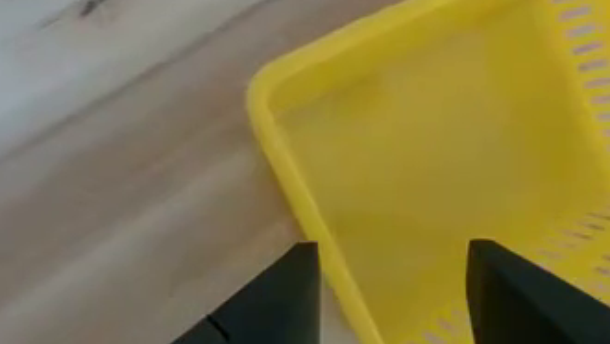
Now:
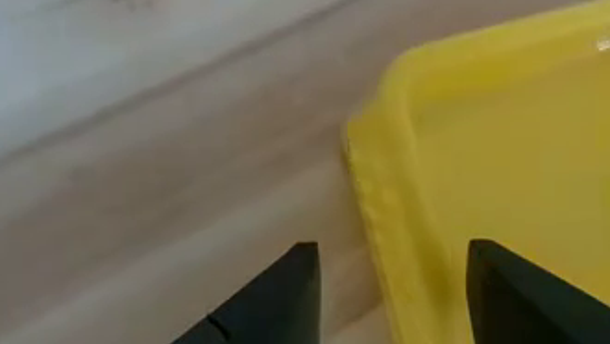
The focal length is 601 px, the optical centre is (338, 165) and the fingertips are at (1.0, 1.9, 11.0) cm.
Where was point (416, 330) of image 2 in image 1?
[344, 277]
